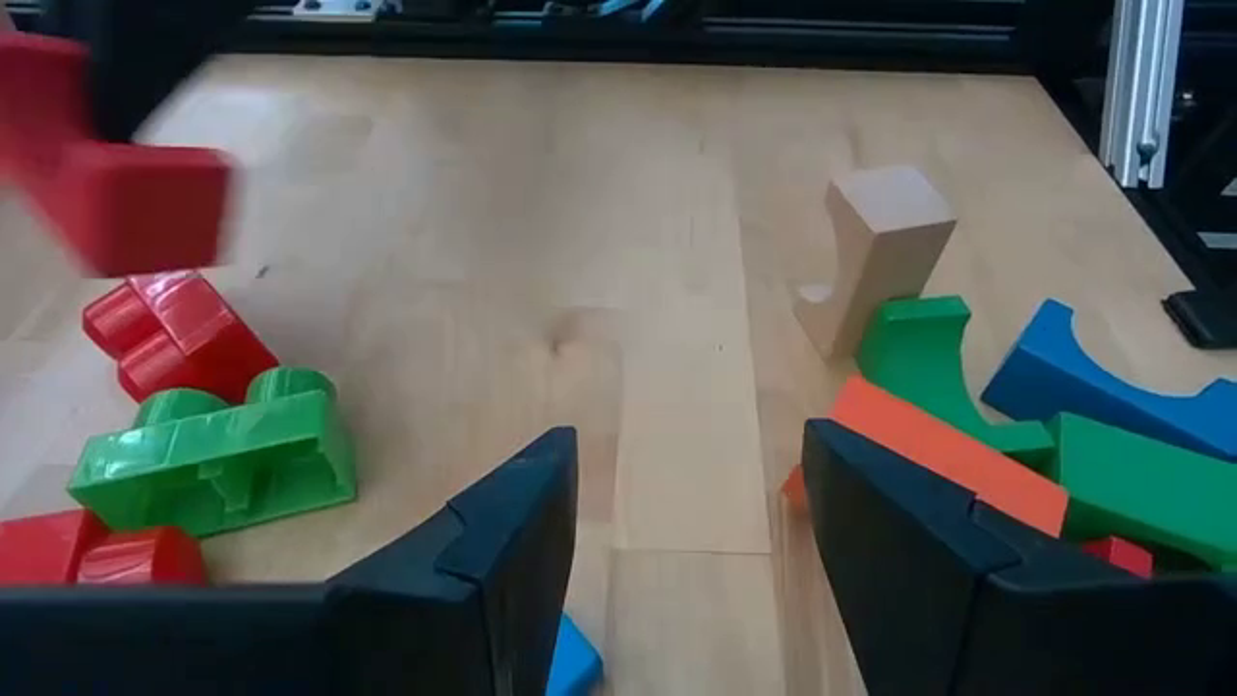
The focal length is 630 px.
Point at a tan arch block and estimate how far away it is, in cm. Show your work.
Position in the image: (880, 252)
Endpoints: (819, 350), (911, 167)
Span in the image = √((911 − 819)² + (350 − 167)²) = 205 px
True span ≈ 6.8 cm
Distance = focal length × true span ÷ span in the image = 630 × 6.8 ÷ 205 = 20.9 cm
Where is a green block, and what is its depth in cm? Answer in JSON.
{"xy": [213, 455], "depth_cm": 16.7}
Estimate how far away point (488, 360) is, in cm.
22.8
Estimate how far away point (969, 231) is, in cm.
27.7
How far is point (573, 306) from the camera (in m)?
0.245
